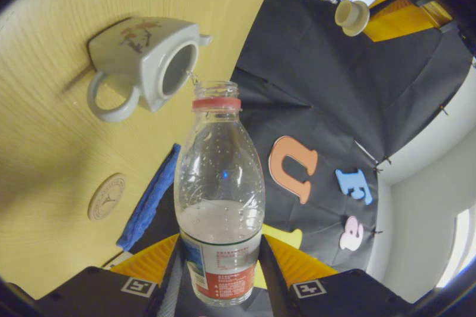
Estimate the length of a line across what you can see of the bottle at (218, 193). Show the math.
True span: about 5.7 cm
Edges: (173, 193), (264, 193)
Span in the image = 264 - 173 = 91 px
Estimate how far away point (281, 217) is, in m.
0.749
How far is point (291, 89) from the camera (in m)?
0.957
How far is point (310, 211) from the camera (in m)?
0.824
